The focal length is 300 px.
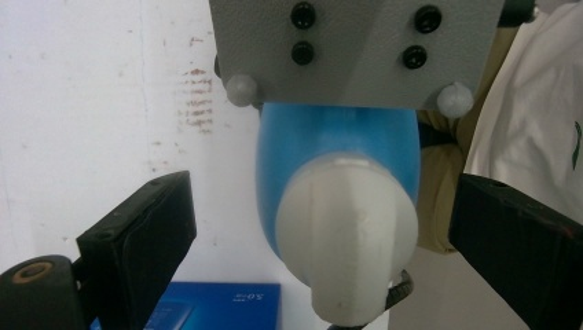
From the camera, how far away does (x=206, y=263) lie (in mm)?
373

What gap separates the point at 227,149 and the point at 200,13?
0.497 feet

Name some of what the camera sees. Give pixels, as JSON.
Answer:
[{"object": "white cap", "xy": [348, 233]}]

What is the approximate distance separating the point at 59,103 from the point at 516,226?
1.412 ft

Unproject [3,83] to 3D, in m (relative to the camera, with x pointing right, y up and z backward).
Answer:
(-0.330, 0.094, -0.340)

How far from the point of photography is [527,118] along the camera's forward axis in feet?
1.20

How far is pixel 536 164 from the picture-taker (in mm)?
360

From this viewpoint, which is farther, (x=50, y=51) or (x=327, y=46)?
(x=50, y=51)

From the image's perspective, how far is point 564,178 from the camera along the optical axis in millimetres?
342

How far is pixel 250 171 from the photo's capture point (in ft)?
1.15

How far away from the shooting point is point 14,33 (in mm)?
330

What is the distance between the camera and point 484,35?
0.06 meters

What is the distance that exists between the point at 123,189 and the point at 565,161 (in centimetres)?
51.9

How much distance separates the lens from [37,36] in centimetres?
33.0

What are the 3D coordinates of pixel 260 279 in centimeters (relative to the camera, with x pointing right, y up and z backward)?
(-4.0, -14.4, -37.5)

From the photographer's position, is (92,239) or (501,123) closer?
(92,239)
